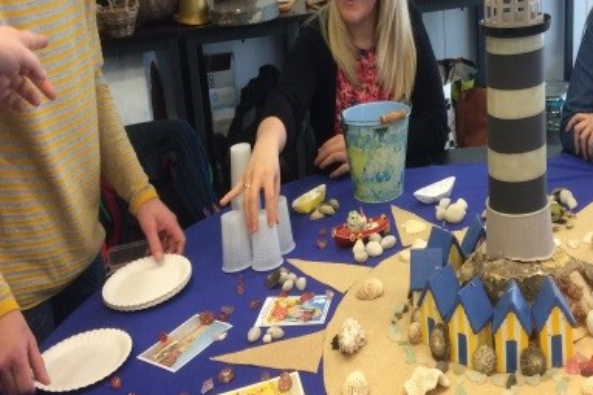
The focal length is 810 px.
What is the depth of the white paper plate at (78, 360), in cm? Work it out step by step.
Edge pixels: (35, 383), (132, 348)
True size ~ 16.0 cm
Size in pixels = sqrt((132 - 35)**2 + (383 - 348)**2) = 103 px
Distance from the camera = focal length * true size / size in pixels = 810 * 16.0 / 103 = 125.8 cm
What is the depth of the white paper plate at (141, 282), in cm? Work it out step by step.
Edge pixels: (102, 296), (192, 269)
True size ~ 16.9 cm
Size in pixels = sqrt((192 - 102)**2 + (296 - 269)**2) = 94 px
Distance from the camera = focal length * true size / size in pixels = 810 * 16.9 / 94 = 145.6 cm
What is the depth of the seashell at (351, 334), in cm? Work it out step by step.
Edge pixels: (350, 317), (350, 355)
True size ~ 5.7 cm
Size in pixels = 355 - 317 = 38 px
Distance from the camera = focal length * true size / size in pixels = 810 * 5.7 / 38 = 121.5 cm
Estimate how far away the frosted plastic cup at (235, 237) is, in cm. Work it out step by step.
Edge pixels: (234, 209), (237, 272)
True size ~ 11.5 cm
Size in pixels = sqrt((237 - 234)**2 + (272 - 209)**2) = 63 px
Distance from the camera = focal length * true size / size in pixels = 810 * 11.5 / 63 = 147.9 cm
